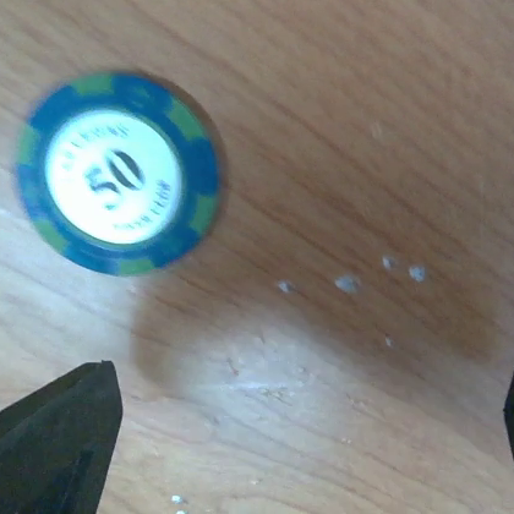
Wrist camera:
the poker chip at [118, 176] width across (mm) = 40
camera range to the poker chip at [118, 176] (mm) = 95
